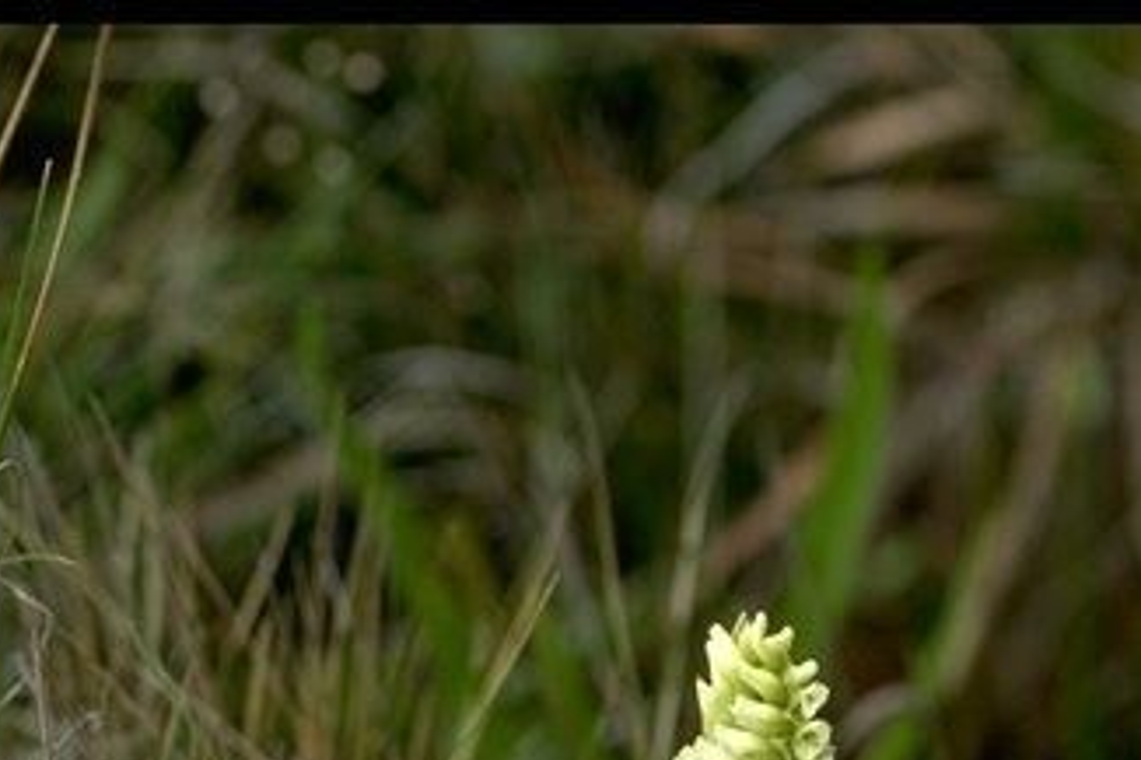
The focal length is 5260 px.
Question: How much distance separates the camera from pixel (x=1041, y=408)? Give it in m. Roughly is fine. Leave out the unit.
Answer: 1.3

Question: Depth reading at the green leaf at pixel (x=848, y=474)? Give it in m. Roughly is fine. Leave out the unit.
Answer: 1.2

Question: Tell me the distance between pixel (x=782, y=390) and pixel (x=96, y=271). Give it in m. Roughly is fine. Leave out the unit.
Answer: 0.2

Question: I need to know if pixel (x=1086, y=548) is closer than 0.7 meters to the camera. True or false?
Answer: False

